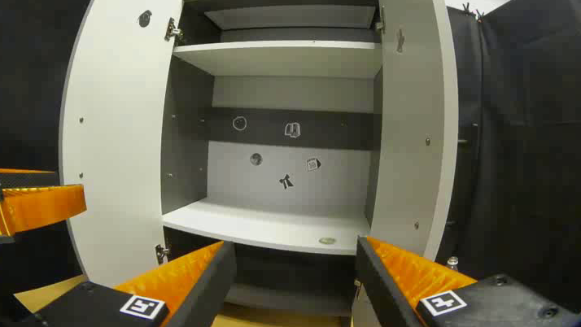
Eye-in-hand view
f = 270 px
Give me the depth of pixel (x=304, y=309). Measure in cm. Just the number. 50.2
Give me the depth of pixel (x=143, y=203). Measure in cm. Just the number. 48.3
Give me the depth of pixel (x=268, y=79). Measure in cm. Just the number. 75.0
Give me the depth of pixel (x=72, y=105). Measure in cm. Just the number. 28.6
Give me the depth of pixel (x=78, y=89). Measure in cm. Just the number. 29.1
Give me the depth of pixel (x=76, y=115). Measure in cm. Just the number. 29.8
